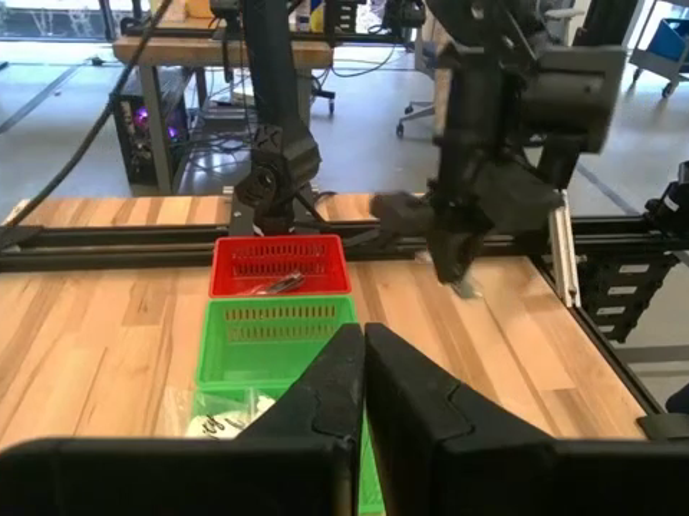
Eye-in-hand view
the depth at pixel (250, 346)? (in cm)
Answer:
50.1 centimeters, roughly.
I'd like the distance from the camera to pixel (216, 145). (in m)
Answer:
Approximately 2.531 meters.
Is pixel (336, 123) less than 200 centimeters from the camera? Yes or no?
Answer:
No.
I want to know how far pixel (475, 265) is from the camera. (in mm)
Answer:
Close to 654 millimeters.
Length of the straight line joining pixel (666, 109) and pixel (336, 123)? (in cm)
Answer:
Roughly 286.7 centimeters in a straight line.
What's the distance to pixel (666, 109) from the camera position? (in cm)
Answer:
It's roughly 398.7 centimeters from the lens.
